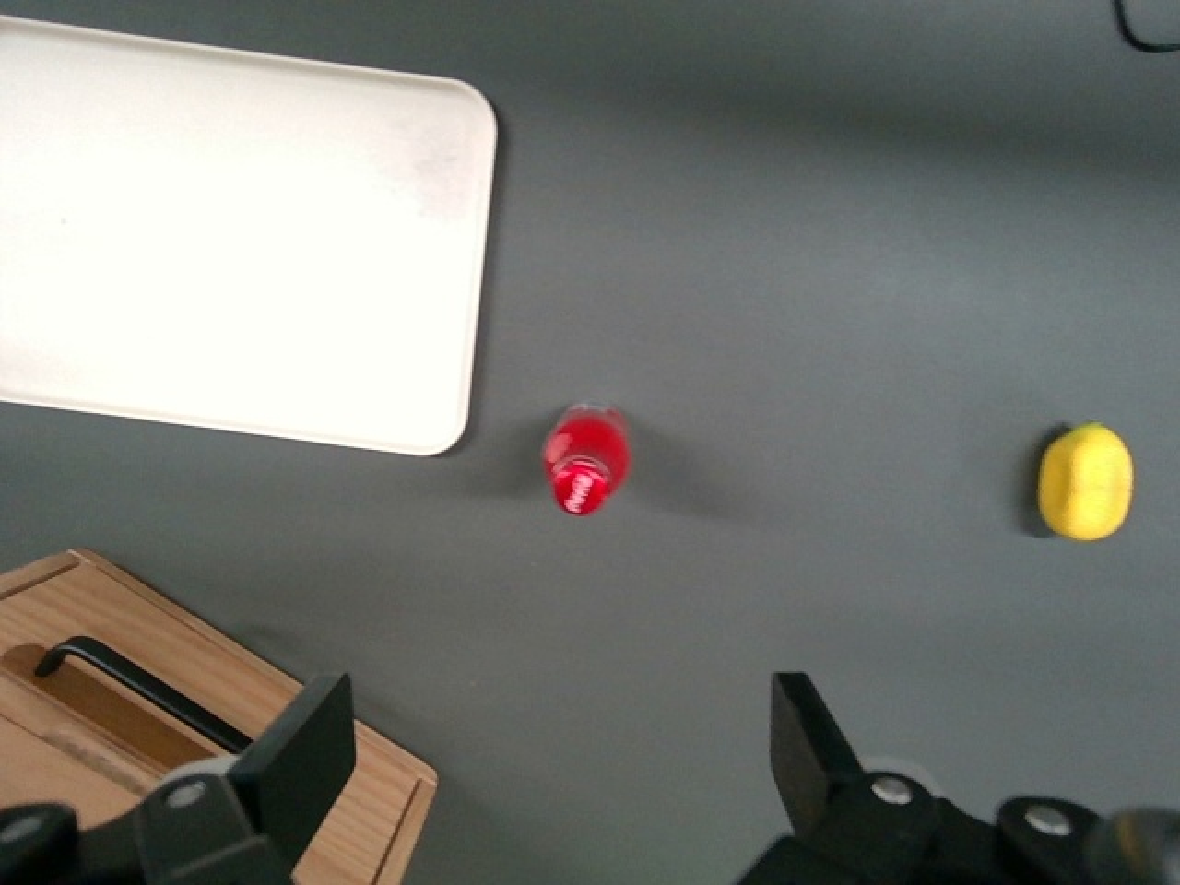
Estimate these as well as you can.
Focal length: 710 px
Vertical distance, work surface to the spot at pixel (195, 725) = 12.3 centimetres.
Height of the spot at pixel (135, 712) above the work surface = 12.0 centimetres.
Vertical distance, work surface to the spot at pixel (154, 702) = 12.3 centimetres.
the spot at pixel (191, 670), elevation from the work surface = 5.3 centimetres.
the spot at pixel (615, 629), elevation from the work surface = 0.0 centimetres.
